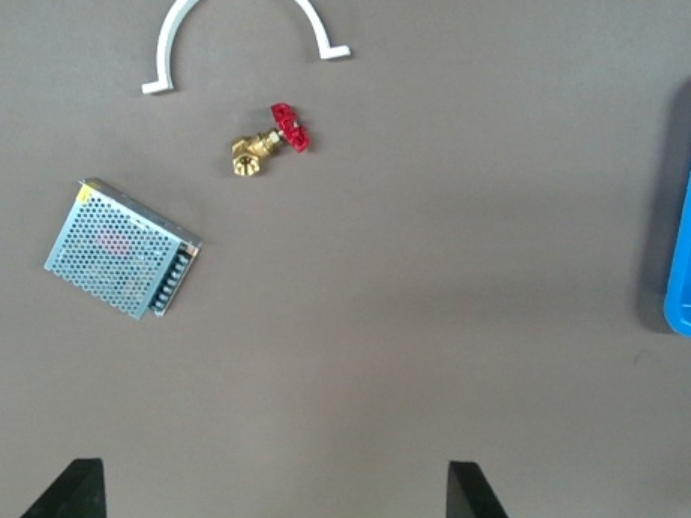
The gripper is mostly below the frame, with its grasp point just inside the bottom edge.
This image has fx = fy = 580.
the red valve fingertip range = 42.0 cm.
